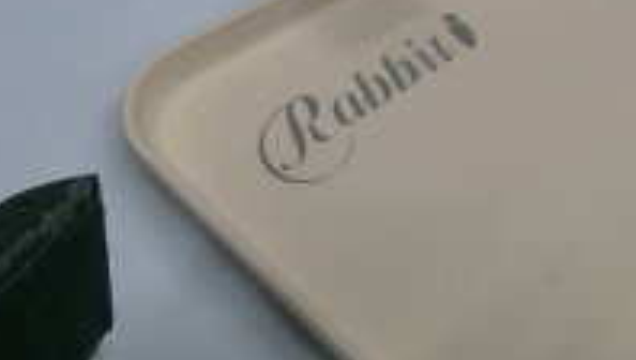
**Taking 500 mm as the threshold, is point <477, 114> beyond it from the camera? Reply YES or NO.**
NO

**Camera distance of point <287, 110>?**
The camera is 230 mm from point <287, 110>.

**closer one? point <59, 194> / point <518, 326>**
It looks like point <59, 194> is nearer.

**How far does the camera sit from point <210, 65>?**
About 240 mm.

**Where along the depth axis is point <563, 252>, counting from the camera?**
About 195 mm from the camera.

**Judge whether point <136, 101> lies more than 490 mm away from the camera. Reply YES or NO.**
NO

